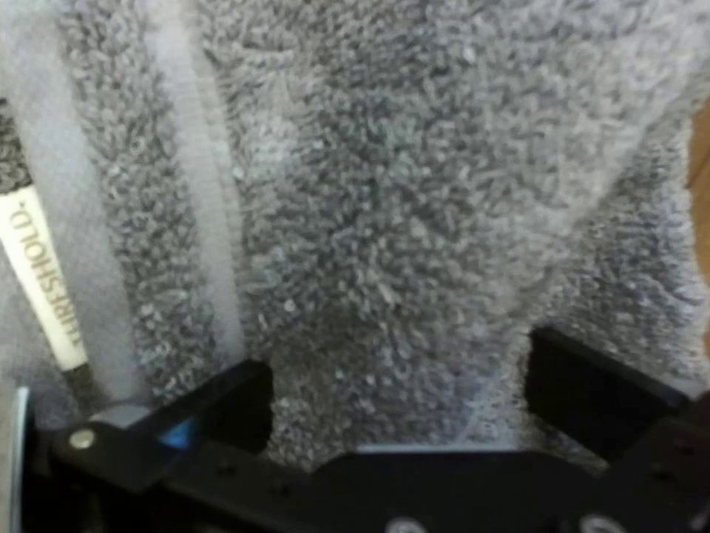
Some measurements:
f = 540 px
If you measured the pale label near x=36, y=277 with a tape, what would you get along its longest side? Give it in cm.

Around 4.1 cm.

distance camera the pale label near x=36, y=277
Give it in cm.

Around 11.6 cm.

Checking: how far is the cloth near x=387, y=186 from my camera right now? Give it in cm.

Around 11.8 cm.

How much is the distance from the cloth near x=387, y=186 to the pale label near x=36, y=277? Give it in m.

Around 0.078 m.

